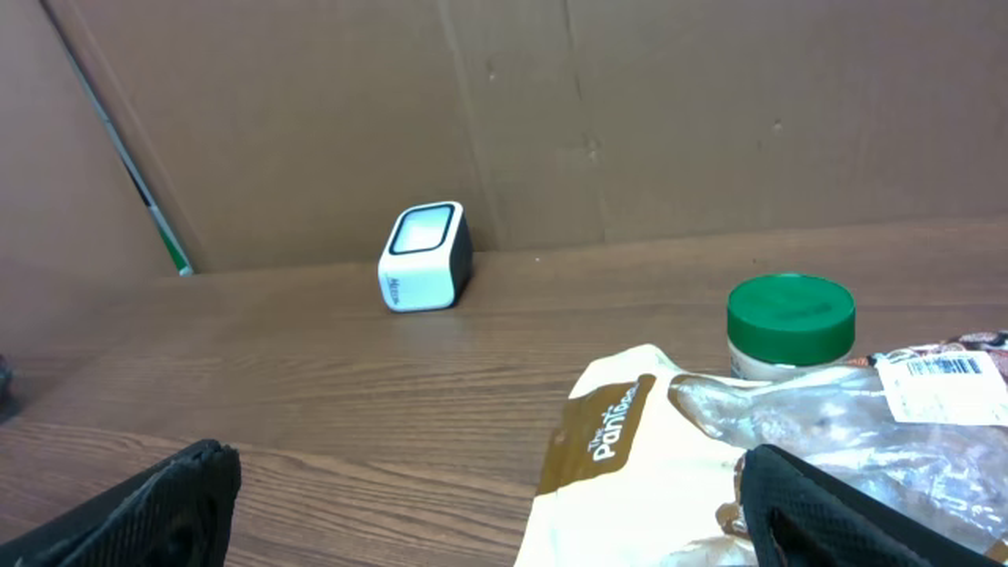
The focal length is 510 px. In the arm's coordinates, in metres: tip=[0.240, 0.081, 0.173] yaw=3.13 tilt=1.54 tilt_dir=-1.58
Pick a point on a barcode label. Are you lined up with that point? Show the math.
Barcode label: pixel (939, 367)
Going straight down, the gripper lands: below the picture
Offset right in the picture ≈ 0.175 m
Offset up in the picture ≈ 0.114 m
Picture right, in the arm's axes = (cos(yaw), sin(yaw)) = (cos(3.13), sin(3.13)) = (-1.000, 0.012)
Picture up, in the arm's axes = (-sin(yaw), cos(yaw)) = (-0.012, -1.000)
Move = offset right × picture right + offset up × picture up = 0.175 × (-1.000, 0.012) + 0.114 × (-0.012, -1.000) = (-0.176, -0.112) m
Target = tip + move = (0.240, 0.081) + (-0.176, -0.112) = (0.064, -0.031) m
Distance to move = √((-0.176)² + (-0.112)²) = 0.209 m
Lined up (within 0.02 m)? 0.209 ≥ 0.02, so no
